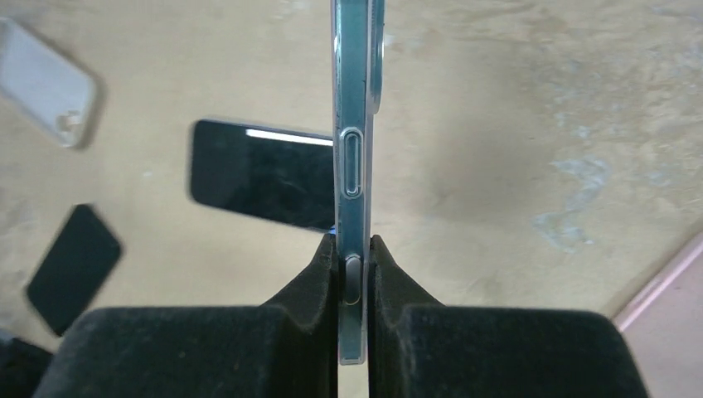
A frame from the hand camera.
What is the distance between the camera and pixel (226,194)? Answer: 297 millimetres.
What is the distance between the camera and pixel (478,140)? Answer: 234 millimetres.
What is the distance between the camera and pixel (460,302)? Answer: 249 millimetres.
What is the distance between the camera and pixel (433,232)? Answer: 250 millimetres.
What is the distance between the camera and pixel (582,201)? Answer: 219 millimetres.
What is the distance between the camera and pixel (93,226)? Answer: 350 millimetres.
